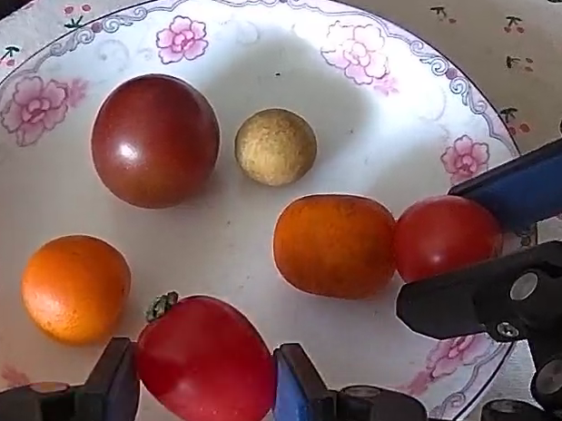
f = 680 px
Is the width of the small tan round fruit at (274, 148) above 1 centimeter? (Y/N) Y
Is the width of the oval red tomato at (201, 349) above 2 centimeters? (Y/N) Y
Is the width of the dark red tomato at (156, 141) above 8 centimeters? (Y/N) N
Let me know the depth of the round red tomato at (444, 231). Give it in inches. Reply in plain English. Relative to the camera, the round red tomato at (444, 231) sits at a depth of 6.4 inches.
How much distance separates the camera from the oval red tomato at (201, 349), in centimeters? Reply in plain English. The oval red tomato at (201, 349) is at a depth of 14.7 centimeters.
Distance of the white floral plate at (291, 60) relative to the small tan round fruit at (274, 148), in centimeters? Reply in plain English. The Euclidean distance from the small tan round fruit at (274, 148) to the white floral plate at (291, 60) measures 5.2 centimeters.
